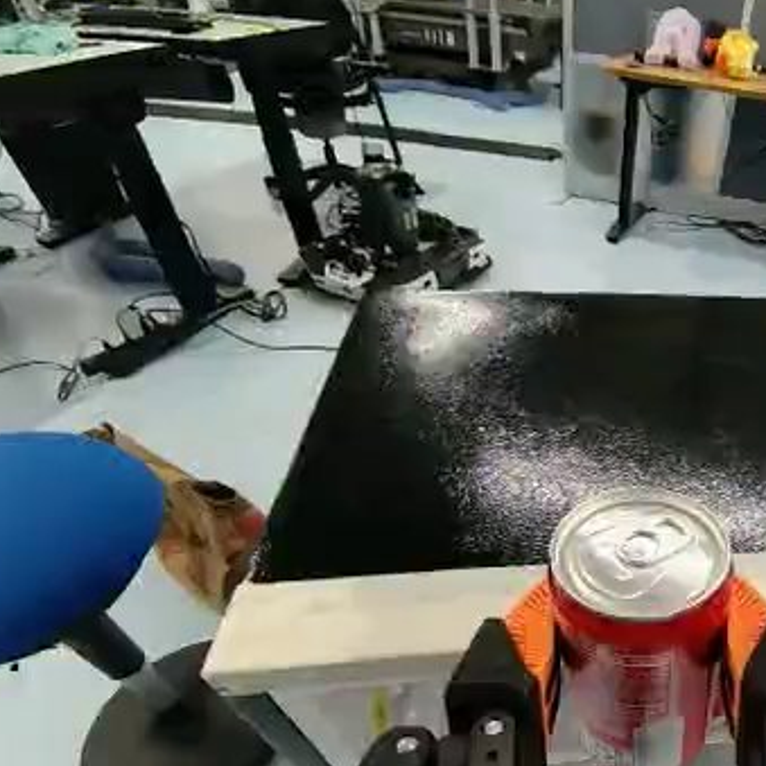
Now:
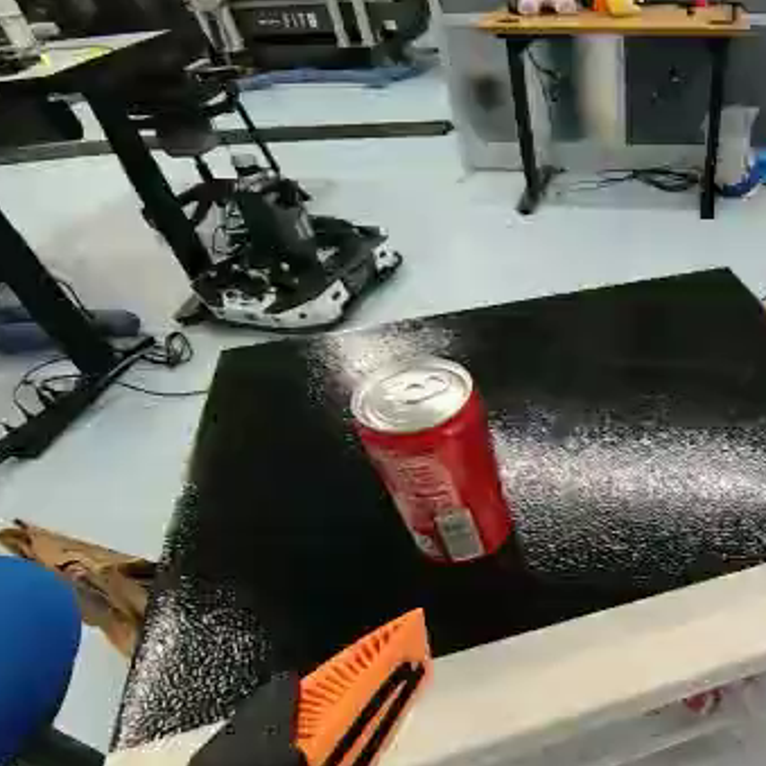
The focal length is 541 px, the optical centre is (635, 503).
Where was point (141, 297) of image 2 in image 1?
[246, 254]
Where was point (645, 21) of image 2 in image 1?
[759, 86]
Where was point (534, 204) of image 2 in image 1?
[622, 235]
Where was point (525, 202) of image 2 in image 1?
[614, 231]
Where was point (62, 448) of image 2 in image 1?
[152, 373]
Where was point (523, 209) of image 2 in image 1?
[611, 237]
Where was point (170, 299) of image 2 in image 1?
[275, 261]
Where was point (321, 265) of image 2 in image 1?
[420, 254]
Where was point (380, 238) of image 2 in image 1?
[476, 240]
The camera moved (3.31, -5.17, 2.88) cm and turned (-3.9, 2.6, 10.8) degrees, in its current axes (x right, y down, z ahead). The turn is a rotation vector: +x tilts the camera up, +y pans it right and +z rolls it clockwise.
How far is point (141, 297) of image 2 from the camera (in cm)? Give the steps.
Match in image 1: (246, 254)
Lens distortion: too large to triangulate
Depth by eye ~ 211.3 cm
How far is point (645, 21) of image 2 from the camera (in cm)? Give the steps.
Match in image 1: (759, 86)
Lens distortion: small
Corrected for the turn = (759, 86) rotated by (3.9, -2.6, -10.8) degrees = (652, 12)
Disparity in y = 12 - 21 = -9 px, too small to triangulate
Depth by eye ~ 206.2 cm
